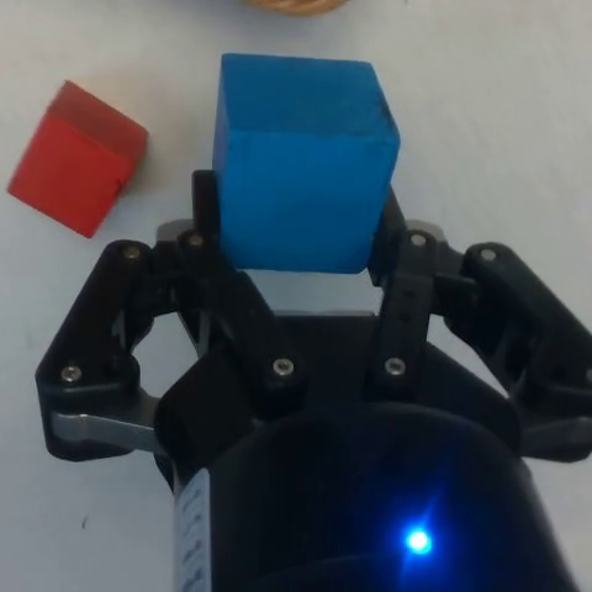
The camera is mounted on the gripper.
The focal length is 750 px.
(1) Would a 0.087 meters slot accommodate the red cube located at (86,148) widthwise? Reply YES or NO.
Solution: YES
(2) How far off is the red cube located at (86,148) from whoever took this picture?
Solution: About 35.5 centimeters
